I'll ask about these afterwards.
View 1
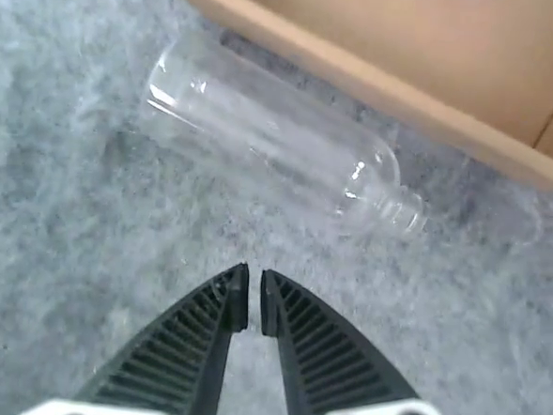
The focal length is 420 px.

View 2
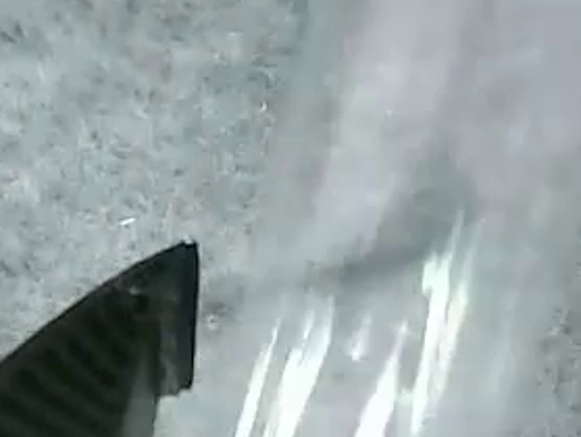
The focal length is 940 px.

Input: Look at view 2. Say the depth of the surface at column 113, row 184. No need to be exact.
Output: 17 centimetres
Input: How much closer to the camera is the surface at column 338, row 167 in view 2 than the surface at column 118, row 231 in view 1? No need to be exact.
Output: 3 centimetres
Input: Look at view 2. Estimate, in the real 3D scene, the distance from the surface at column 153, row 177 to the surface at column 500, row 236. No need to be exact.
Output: 6 centimetres
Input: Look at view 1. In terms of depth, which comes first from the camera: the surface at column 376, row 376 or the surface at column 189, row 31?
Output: the surface at column 376, row 376
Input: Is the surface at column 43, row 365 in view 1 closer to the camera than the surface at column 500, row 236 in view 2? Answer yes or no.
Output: no
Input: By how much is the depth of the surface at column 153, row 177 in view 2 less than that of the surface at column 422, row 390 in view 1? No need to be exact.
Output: 3 centimetres
